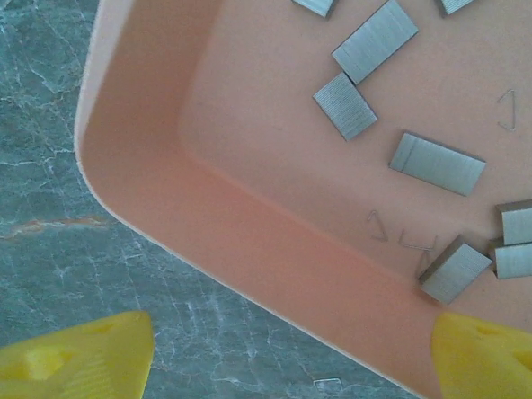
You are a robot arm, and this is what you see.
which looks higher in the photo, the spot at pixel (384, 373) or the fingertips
the fingertips

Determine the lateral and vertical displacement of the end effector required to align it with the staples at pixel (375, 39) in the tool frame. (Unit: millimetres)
24 millimetres right / 69 millimetres up

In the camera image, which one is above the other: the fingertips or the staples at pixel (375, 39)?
the staples at pixel (375, 39)

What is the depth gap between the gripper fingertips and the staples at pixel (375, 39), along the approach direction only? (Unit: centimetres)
~4.4 centimetres

